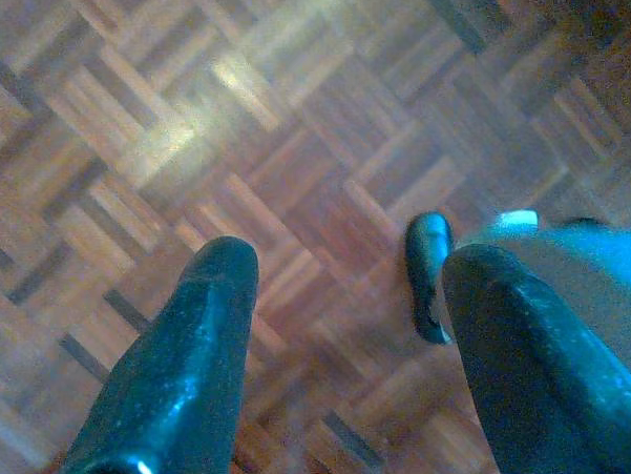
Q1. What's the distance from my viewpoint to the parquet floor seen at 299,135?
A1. Estimated at 62.5 cm.

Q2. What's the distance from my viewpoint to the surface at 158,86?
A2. Estimated at 61.2 cm.

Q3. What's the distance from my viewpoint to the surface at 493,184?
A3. Estimated at 64.3 cm.

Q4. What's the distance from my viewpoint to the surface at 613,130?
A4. Estimated at 64.5 cm.

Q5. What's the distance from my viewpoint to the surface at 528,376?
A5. Estimated at 6.3 cm.

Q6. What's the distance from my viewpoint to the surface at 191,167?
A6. Estimated at 62.5 cm.

